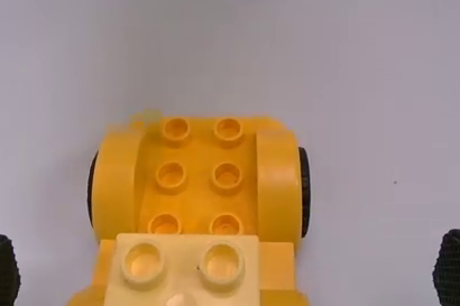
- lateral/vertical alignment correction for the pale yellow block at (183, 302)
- left 0.3 inches, down 0.1 inches
